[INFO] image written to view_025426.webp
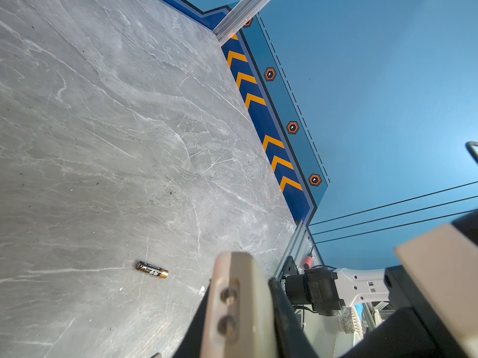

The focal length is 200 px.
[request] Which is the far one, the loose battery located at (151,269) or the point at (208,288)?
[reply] the loose battery located at (151,269)
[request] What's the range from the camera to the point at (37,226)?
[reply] 20.6 centimeters
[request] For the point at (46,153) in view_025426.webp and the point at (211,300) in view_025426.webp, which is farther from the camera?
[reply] the point at (46,153) in view_025426.webp
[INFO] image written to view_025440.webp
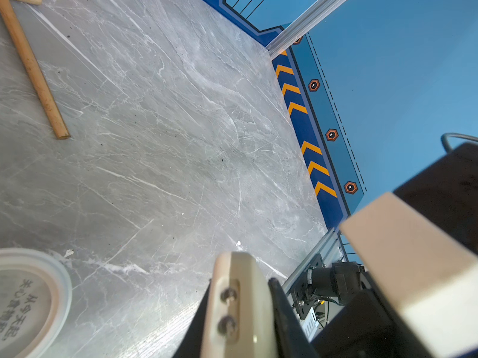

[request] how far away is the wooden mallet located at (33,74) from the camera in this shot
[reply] 21.4 centimeters
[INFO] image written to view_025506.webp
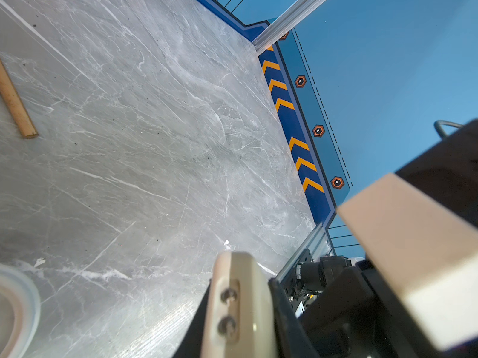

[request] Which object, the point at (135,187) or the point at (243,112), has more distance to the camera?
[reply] the point at (243,112)
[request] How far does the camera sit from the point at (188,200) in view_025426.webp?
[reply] 37.1 centimeters
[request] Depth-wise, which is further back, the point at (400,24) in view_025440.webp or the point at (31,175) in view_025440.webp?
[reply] the point at (400,24) in view_025440.webp
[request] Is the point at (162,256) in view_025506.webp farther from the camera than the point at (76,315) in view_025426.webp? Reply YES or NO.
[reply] YES
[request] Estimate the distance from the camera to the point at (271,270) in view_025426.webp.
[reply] 51.1 centimeters
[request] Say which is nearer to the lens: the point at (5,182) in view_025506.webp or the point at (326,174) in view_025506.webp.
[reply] the point at (5,182) in view_025506.webp
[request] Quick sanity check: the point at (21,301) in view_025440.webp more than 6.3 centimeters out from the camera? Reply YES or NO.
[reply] YES
